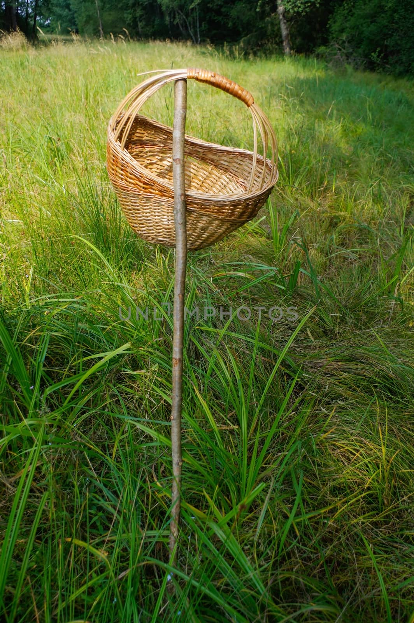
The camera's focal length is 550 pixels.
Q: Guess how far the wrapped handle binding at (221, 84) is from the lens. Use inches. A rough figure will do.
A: around 46 inches
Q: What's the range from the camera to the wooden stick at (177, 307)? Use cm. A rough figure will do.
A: around 122 centimeters
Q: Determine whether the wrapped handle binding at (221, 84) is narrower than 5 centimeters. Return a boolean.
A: true
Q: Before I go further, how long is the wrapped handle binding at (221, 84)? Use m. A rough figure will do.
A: around 0.15 meters
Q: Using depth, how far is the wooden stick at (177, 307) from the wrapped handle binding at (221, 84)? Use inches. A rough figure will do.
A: around 19 inches
